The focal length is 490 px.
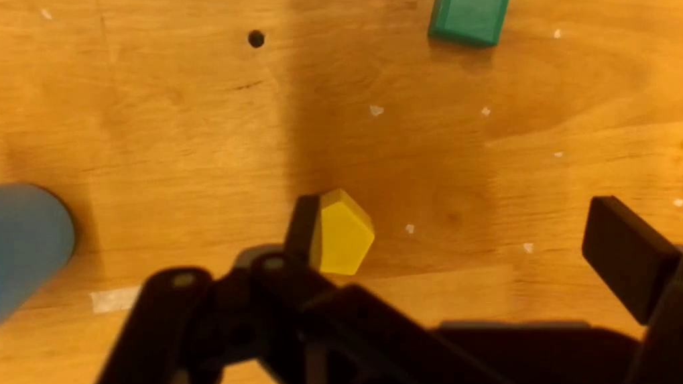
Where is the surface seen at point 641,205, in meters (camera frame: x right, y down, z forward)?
(0.175, 0.008, 0.278)

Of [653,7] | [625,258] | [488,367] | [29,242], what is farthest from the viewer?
[653,7]

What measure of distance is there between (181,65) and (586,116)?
0.743 ft

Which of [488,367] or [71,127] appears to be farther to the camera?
[71,127]

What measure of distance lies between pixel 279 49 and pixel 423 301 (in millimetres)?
166

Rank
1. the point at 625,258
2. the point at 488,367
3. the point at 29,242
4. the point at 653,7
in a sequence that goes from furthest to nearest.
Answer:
the point at 653,7 → the point at 29,242 → the point at 625,258 → the point at 488,367

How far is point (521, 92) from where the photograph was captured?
0.269m

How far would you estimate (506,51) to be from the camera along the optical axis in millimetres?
266

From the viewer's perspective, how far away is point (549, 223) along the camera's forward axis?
0.281 metres

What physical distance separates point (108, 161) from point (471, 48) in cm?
21.0

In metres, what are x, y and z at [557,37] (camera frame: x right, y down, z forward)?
(0.120, -0.086, 0.264)

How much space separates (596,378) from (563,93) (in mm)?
223

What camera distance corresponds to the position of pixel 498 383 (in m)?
0.070

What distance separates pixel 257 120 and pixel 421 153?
0.307 ft

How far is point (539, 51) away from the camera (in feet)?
0.871

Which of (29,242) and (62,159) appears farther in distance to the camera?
(62,159)

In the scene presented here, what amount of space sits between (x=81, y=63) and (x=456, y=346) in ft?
0.867

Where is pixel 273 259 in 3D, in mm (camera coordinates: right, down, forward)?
(-15, 16, 115)

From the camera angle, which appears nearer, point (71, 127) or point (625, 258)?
point (625, 258)

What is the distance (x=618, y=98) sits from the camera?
0.884 ft

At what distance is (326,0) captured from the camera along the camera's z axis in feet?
0.863

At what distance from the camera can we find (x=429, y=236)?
28.3cm

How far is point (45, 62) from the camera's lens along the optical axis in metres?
0.271
